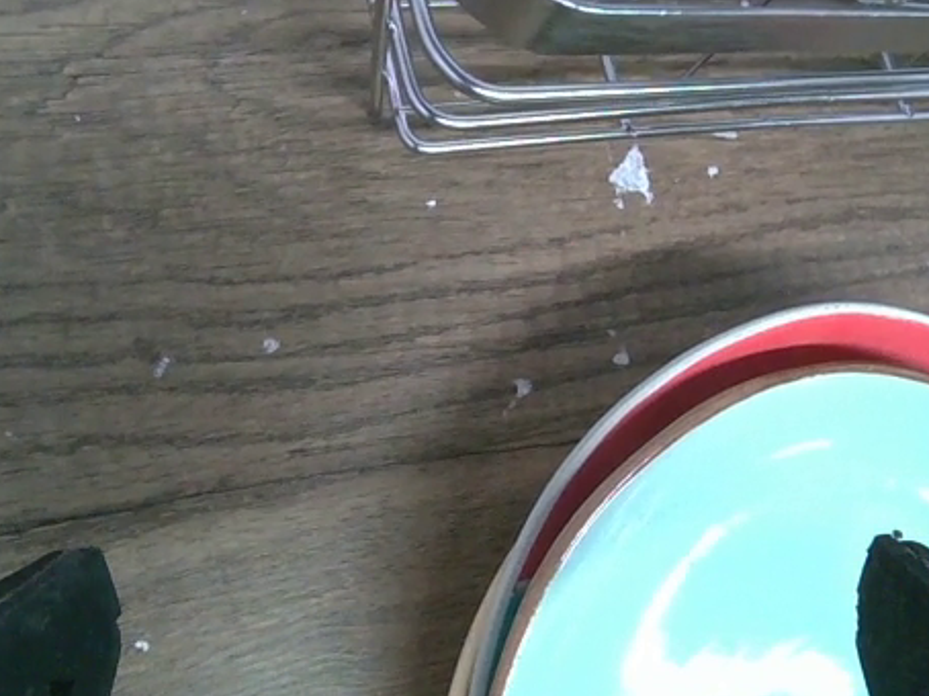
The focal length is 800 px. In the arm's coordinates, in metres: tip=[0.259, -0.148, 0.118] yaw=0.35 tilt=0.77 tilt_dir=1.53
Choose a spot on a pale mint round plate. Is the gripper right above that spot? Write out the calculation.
Pale mint round plate: at (684, 651)
Where the gripper would land: (328, 558)
Gap right in the picture ≈ 0.076 m
Gap up in the picture ≈ -0.020 m
Picture right, in the arm's axes = (cos(yaw), sin(yaw)) = (cos(0.35), sin(0.35)) = (0.939, 0.343)
Picture up, in the arm's axes = (-sin(yaw), cos(yaw)) = (-0.343, 0.939)
Move = gap right × picture right + gap up × picture up = 0.076 × (0.939, 0.343) + (-0.020) × (-0.343, 0.939) = (0.078, 0.007) m
Goal = tip + move = (0.259, -0.148) + (0.078, 0.007) = (0.337, -0.141) m
Length of the move = √(0.078² + 0.007²) = 0.078 m
Lined up (within 0.02 m)? 0.078 ≥ 0.02, so no
